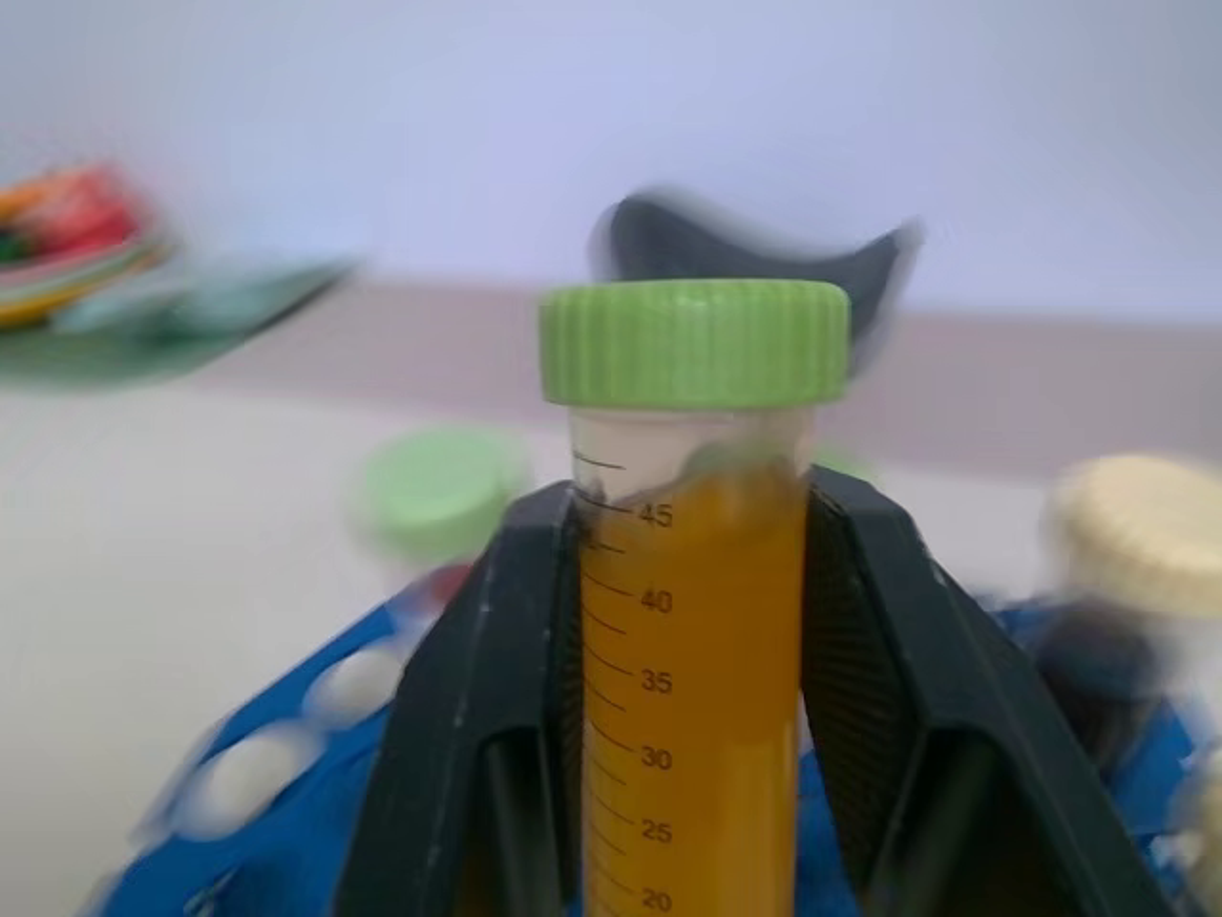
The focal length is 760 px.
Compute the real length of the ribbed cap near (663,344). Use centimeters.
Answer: 3.2 cm or so.
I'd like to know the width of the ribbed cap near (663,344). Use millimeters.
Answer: Around 12 mm, I'd say.
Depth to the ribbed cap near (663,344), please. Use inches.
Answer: I'd estimate 2.8 in.
